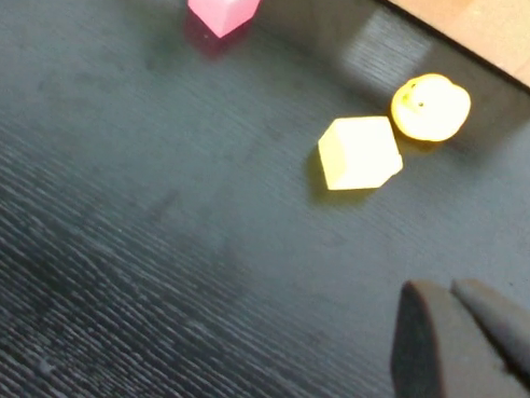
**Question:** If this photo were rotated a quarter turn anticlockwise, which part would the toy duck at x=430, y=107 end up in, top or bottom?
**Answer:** top

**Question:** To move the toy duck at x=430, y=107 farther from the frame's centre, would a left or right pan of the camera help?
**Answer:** left

